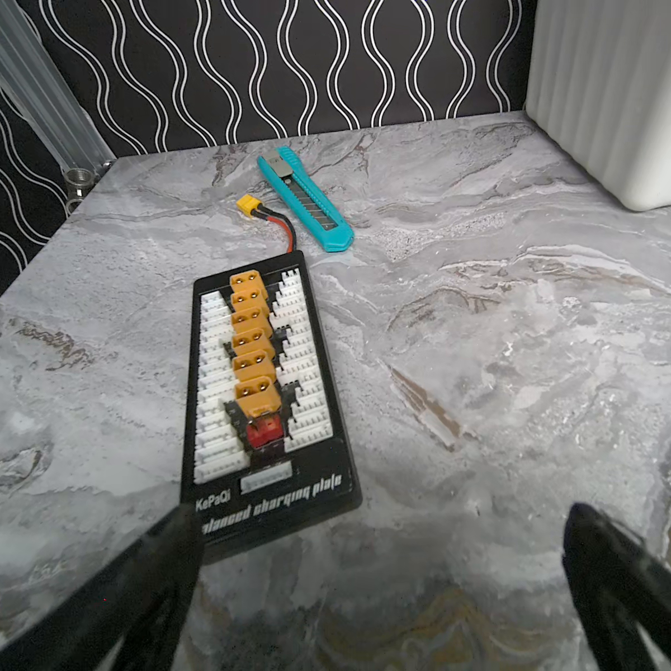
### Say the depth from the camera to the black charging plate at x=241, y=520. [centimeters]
14 cm

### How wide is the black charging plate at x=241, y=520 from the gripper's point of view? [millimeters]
68 mm

